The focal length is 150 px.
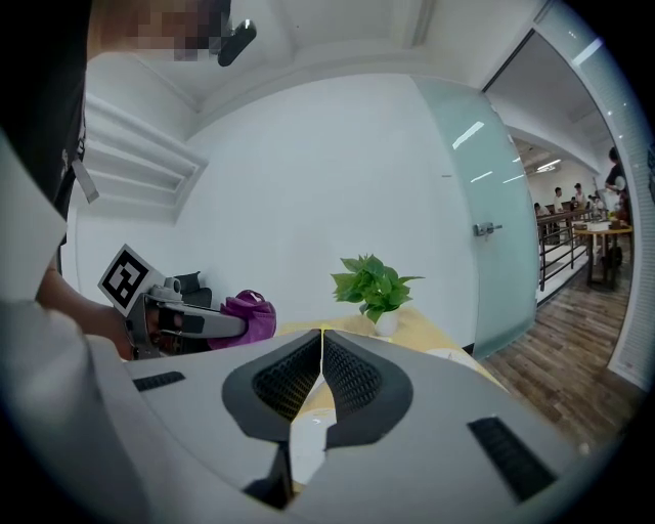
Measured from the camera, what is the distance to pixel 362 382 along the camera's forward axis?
0.206 ft

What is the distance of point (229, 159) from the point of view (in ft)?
3.364

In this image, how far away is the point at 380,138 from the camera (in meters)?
0.868

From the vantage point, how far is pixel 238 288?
1.049 meters

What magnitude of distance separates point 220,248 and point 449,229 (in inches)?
64.54

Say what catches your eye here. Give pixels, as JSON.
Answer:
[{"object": "plate", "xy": [308, 443]}]

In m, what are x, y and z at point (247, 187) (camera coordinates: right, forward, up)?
(-0.583, 1.010, 0.512)

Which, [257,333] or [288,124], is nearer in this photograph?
[257,333]

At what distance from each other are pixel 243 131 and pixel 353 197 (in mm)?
1119

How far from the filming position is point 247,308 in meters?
0.164

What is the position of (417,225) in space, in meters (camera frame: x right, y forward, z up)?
(0.564, 0.873, 0.198)

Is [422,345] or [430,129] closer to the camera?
[422,345]

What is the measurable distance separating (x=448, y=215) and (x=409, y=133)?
63.3 cm

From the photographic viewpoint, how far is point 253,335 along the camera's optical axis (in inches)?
6.37

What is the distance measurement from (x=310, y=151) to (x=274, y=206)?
449 millimetres

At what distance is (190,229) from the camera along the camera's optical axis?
111.2 cm

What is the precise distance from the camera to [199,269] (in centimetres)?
111.0

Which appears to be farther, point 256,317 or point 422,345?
point 422,345
